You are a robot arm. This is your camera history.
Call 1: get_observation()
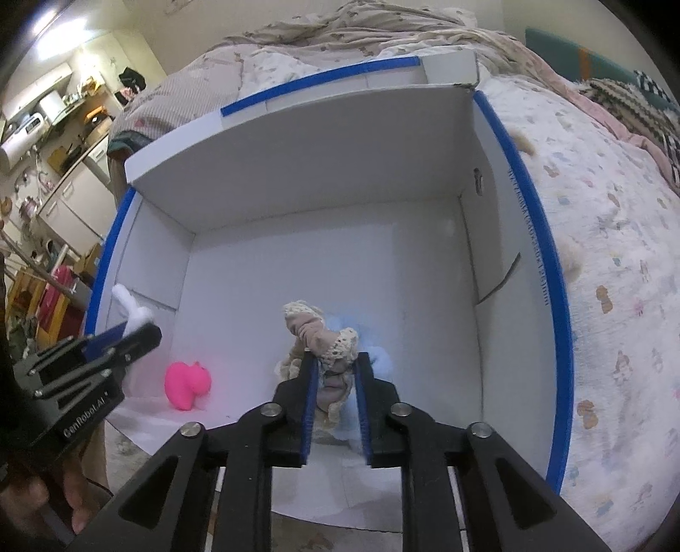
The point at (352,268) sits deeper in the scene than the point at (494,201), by 9.2 centimeters.
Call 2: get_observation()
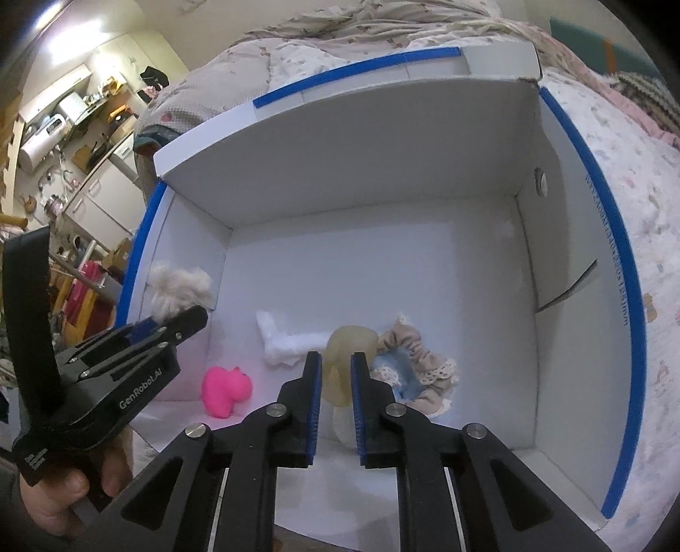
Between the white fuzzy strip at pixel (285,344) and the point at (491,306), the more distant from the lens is the white fuzzy strip at pixel (285,344).
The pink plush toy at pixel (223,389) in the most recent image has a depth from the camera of 20.7 centimeters.
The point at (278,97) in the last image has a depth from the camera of 32.2 centimeters.
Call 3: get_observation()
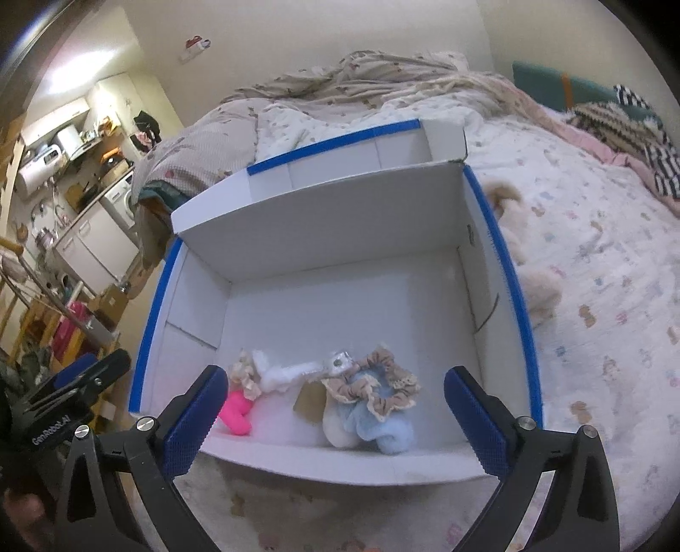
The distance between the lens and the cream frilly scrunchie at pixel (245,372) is 25.8 centimeters.
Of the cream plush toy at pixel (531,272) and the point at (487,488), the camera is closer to the point at (487,488).
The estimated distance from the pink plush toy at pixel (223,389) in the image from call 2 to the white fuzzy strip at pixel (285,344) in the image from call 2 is 7.6 centimeters.
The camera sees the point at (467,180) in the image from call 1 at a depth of 18.9 centimeters.
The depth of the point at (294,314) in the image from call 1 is 13.8 centimeters.
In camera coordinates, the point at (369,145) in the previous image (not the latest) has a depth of 16.8 centimeters.
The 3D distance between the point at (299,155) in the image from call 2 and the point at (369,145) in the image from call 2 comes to 5.6 centimeters.
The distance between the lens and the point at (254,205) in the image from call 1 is 25.5 centimeters.
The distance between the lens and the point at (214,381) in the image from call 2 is 20.6 centimeters.
